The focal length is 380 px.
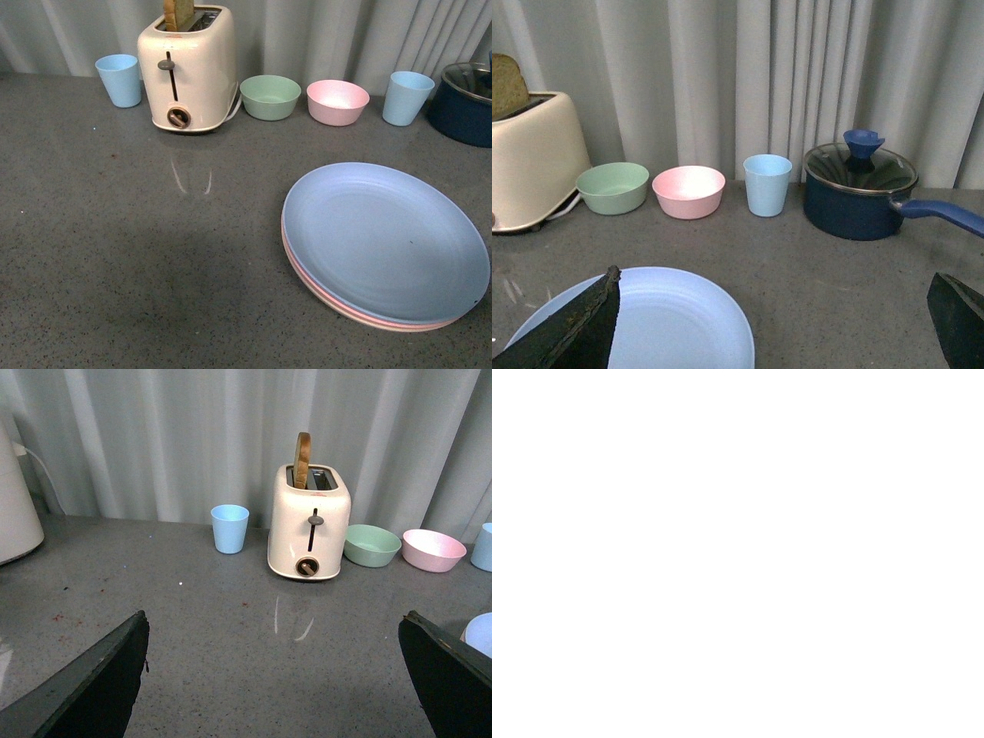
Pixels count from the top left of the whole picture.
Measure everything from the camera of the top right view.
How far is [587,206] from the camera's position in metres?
0.620

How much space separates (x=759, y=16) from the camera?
1.810ft

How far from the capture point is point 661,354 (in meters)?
0.363

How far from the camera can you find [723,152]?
70.8cm

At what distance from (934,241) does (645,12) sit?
0.563 m

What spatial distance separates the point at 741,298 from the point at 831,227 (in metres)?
0.185

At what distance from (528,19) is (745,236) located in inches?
18.73

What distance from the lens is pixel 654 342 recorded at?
374 mm

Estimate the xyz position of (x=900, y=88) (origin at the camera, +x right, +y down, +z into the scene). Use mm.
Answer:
(262, -153, 605)

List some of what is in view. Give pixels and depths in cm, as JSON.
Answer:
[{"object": "dark blue lidded saucepan", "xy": [861, 191], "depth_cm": 49.4}]

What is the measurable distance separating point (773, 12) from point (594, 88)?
13.31 inches

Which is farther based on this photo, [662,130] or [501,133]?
[662,130]

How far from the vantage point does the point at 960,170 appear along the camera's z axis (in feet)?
2.246

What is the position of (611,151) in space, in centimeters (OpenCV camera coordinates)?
(-24.8, -6.5, 73.6)

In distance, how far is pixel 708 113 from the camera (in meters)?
0.651

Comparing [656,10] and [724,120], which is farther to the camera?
[724,120]

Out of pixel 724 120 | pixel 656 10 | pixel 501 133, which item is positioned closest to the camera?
pixel 501 133

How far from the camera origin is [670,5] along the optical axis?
22.11 inches
